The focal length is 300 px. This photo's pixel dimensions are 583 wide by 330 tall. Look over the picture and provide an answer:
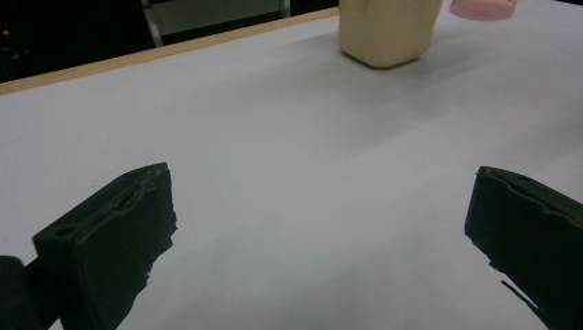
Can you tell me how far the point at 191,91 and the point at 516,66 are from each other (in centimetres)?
33.9

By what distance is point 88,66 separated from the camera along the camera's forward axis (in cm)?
40.4

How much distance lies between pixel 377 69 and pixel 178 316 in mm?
288

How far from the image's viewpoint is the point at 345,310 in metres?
0.138

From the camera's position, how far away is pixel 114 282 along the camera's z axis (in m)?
0.063

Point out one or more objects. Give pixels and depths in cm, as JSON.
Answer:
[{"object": "cream container", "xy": [389, 32], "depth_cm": 28.6}]

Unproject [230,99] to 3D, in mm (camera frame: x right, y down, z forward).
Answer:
(-58, -62, 283)

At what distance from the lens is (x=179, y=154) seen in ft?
0.741

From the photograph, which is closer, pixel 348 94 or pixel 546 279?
pixel 546 279

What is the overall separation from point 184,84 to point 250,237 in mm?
208

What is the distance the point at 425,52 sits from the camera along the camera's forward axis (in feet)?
1.136

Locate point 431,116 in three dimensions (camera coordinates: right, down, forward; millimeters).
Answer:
(118, -42, 251)

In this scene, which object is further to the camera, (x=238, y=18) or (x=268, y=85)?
(x=238, y=18)

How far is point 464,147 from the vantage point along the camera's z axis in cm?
21.9

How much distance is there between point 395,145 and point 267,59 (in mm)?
196

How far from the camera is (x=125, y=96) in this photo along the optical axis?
29.5 cm

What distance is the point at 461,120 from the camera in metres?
0.245

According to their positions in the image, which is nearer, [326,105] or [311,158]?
[311,158]
